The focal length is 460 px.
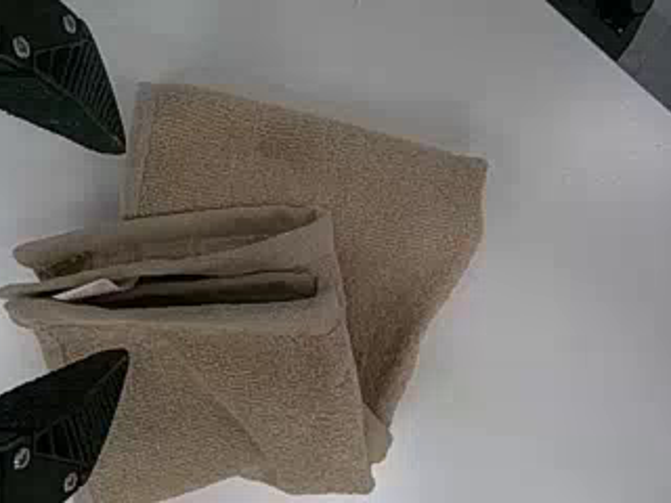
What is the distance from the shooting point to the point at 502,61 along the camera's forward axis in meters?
0.23

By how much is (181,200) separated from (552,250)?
0.21 meters

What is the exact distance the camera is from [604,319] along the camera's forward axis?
1.004ft

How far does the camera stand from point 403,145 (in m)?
0.23

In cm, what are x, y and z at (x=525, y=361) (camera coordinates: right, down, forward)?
(12.3, 7.2, 30.8)

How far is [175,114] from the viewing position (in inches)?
8.02

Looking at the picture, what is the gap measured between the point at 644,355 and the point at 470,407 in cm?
12.3

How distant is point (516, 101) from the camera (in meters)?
0.24

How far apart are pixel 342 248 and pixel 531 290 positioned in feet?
0.42

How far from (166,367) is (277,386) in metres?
0.06

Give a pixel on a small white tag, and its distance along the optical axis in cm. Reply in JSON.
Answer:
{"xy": [89, 290], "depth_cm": 19.8}

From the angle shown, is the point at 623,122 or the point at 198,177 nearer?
the point at 198,177

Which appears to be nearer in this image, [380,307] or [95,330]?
[95,330]

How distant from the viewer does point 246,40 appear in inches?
8.36

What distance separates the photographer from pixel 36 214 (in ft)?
0.73

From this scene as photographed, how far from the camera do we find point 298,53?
21.8cm

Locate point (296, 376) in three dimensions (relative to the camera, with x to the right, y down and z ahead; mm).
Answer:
(-19, 58, 211)
